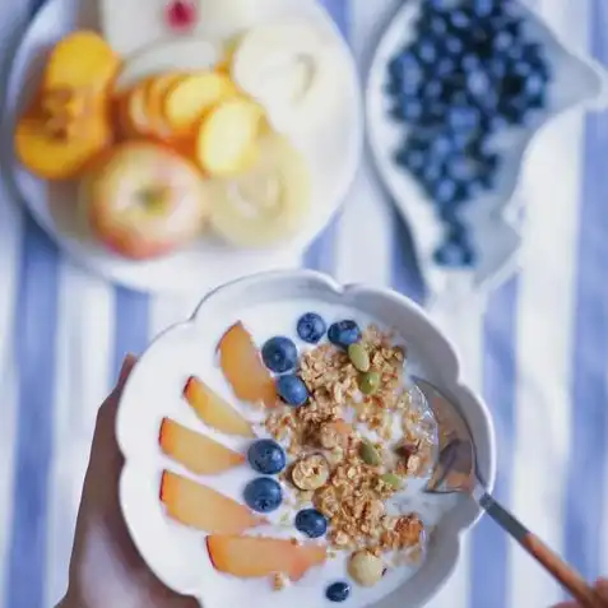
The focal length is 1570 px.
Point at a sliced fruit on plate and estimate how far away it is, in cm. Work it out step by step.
Pixel: (69, 110)
Edge pixels: (45, 177), (94, 33)
Apparent size = √((94 - 45)² + (177 - 33)²) = 152 px
Real size ≈ 7.2 cm
Depth = focal length × real size / apparent size = 1570 × 7.2 / 152 = 74.4 cm
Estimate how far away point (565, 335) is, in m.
0.795
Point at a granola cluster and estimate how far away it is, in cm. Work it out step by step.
Pixel: (356, 449)
Edge pixels: (343, 349), (369, 576)
Apparent size = √((369 - 343)² + (576 - 349)²) = 228 px
Real size ≈ 9.5 cm
Depth = focal length × real size / apparent size = 1570 × 9.5 / 228 = 65.4 cm
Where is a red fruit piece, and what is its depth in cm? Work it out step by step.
Pixel: (263, 556)
Edge pixels: (209, 552), (324, 560)
Apparent size = √((324 - 209)² + (560 - 552)²) = 115 px
Real size ≈ 4.8 cm
Depth = focal length × real size / apparent size = 1570 × 4.8 / 115 = 65.5 cm
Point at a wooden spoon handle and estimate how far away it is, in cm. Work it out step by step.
Pixel: (543, 555)
Edge pixels: (481, 497), (607, 607)
Apparent size = √((607 - 481)² + (607 - 497)²) = 167 px
Real size ≈ 6.3 cm
Depth = focal length × real size / apparent size = 1570 × 6.3 / 167 = 59.2 cm
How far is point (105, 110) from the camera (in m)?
0.748
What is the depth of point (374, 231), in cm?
78.3
